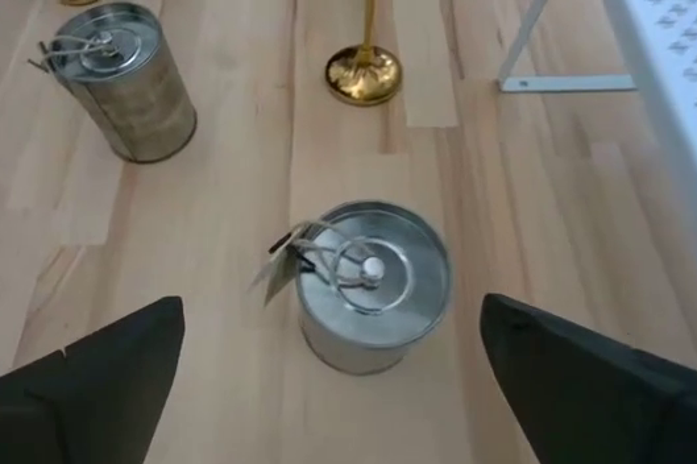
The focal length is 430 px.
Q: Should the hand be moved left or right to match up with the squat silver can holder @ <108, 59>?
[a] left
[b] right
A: [a] left
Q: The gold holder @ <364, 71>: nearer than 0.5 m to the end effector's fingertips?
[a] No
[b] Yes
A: [b] Yes
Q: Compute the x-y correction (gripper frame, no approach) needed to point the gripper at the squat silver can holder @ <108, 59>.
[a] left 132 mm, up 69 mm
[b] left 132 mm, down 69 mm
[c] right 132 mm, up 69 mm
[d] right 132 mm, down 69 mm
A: [a] left 132 mm, up 69 mm
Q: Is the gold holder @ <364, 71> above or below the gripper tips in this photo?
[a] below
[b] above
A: [b] above
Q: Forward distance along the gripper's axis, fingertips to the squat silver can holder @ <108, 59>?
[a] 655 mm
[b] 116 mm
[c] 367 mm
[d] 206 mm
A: [d] 206 mm
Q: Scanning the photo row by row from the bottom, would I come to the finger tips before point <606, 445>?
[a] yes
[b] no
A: [b] no
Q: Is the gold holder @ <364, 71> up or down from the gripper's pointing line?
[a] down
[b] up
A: [b] up
